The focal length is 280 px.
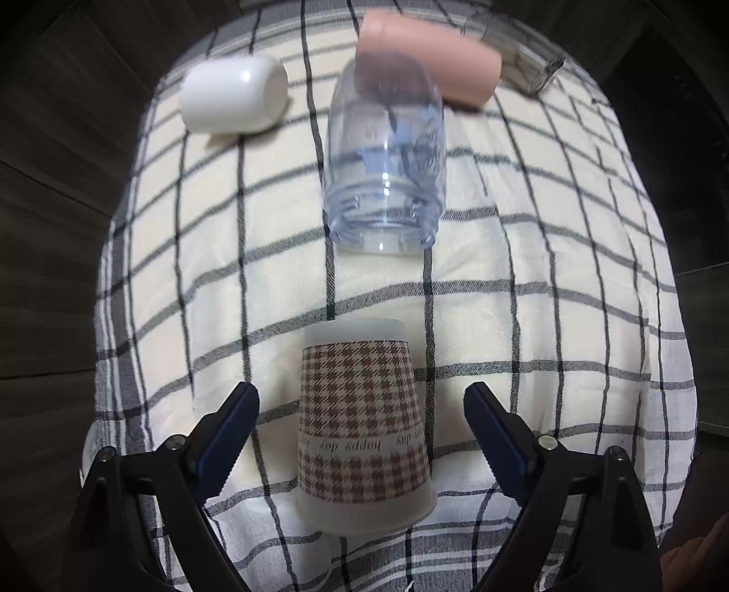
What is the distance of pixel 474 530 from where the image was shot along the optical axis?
0.155 metres

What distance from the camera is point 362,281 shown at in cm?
16.9

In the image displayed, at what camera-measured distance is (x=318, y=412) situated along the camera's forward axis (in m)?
0.110

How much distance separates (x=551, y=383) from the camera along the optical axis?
6.32 inches

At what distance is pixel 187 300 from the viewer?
17.0 centimetres

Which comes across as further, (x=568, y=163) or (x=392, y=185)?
(x=568, y=163)

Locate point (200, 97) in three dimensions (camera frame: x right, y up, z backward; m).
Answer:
(-0.109, 0.145, -0.126)

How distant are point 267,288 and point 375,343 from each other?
8.8 centimetres

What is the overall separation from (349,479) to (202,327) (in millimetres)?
137

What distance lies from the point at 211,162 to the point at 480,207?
0.681ft

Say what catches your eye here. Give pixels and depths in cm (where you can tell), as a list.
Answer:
- pink cup [433, 55]
- checked cloth [524, 255]: 16.7 cm
- brown houndstooth paper cup [362, 424]: 10.4 cm
- clear plastic cup [385, 169]
- white cup [235, 94]: 13.0 cm

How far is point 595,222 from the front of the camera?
6.68 inches

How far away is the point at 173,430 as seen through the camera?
16.2cm

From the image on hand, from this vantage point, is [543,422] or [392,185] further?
[543,422]

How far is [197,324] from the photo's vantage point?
0.168 metres

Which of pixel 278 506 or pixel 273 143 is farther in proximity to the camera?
pixel 273 143

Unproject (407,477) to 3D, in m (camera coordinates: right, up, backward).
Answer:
(0.019, -0.070, -0.101)

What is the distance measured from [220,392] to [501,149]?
0.904 feet
